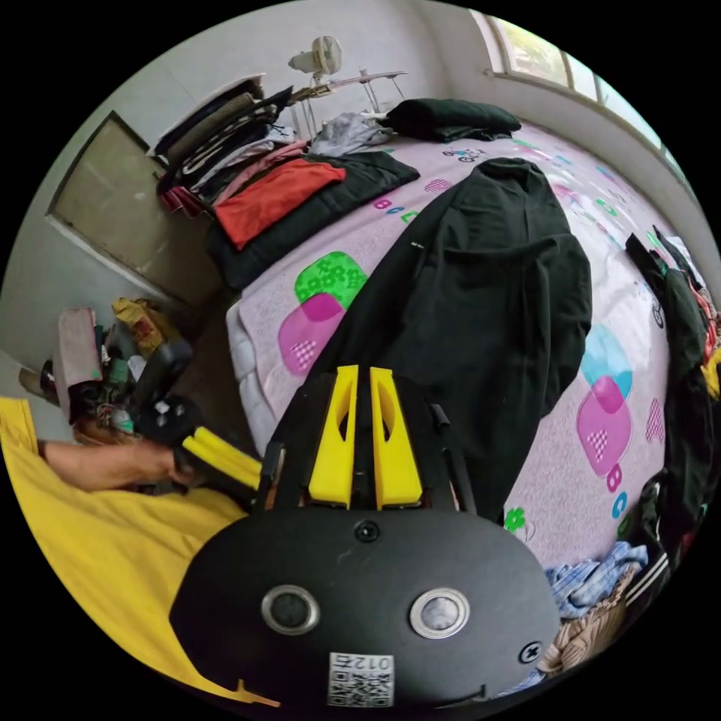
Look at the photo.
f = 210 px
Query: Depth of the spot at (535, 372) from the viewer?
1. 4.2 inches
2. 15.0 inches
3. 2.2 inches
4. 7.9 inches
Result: 4.
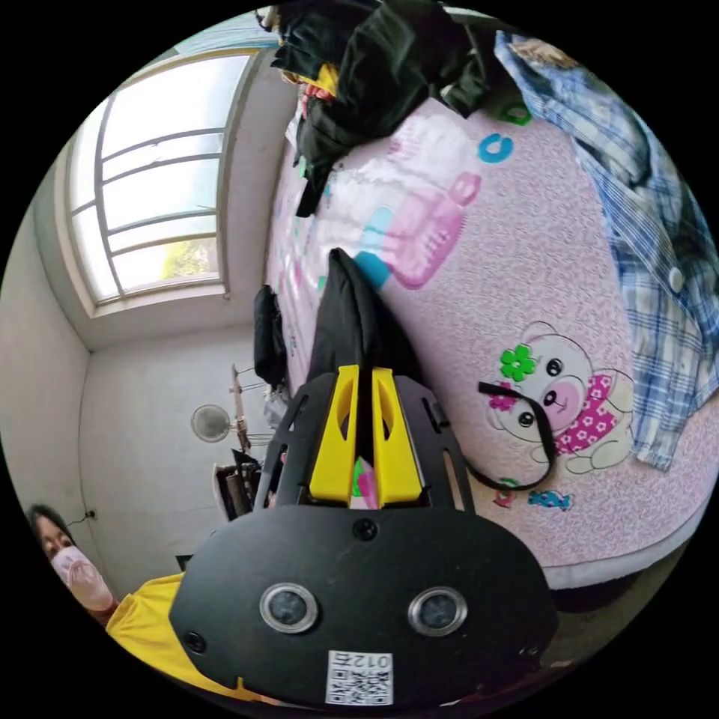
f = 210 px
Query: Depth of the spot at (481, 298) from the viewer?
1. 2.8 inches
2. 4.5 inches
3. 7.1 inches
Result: 3.
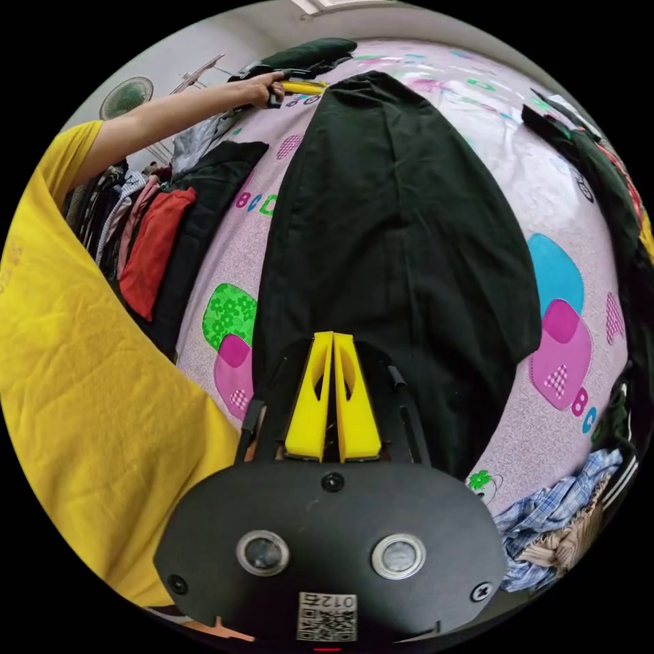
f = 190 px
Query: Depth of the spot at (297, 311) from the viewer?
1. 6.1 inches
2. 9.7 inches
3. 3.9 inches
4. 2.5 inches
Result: 2.
